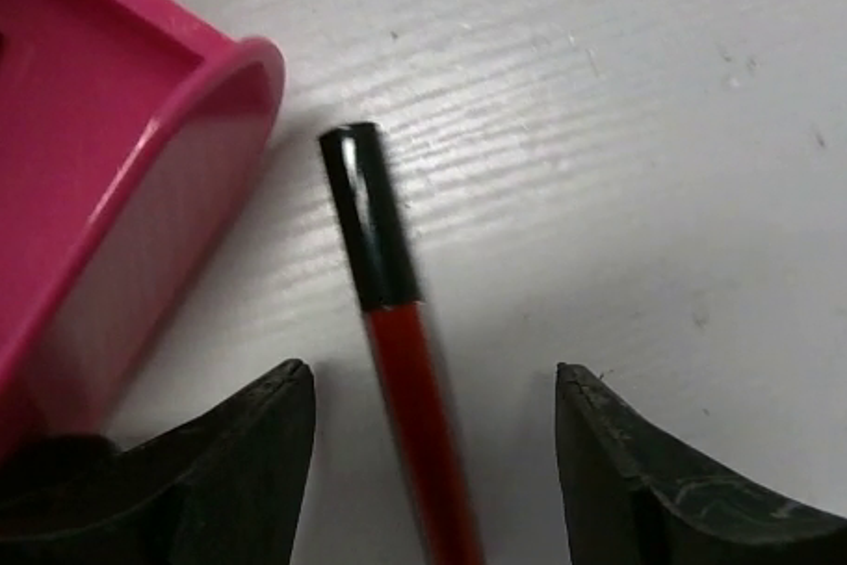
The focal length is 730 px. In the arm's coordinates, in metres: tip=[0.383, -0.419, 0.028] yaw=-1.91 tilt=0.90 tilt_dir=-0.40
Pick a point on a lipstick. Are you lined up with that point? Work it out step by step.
Lipstick: at (403, 365)
Where the gripper would land if it went straight down: (431, 376)
Offset right in the picture ≈ -0.006 m
Offset up in the picture ≈ 0.002 m
Picture right, in the arm's axes = (cos(yaw), sin(yaw)) = (cos(-1.91), sin(-1.91)) = (-0.333, -0.943)
Picture up, in the arm's axes = (-sin(yaw), cos(yaw)) = (0.943, -0.333)
Move = offset right · picture right + offset up · picture up = -0.006 · (-0.333, -0.943) + 0.002 · (0.943, -0.333) = (0.004, 0.005) m
Target = tip + move = (0.383, -0.419) + (0.004, 0.005) = (0.387, -0.414) m
Length of the move = √(0.004² + 0.005²) = 0.006 m
Lined up (within 0.02 m)? 0.006 < 0.02, so yes
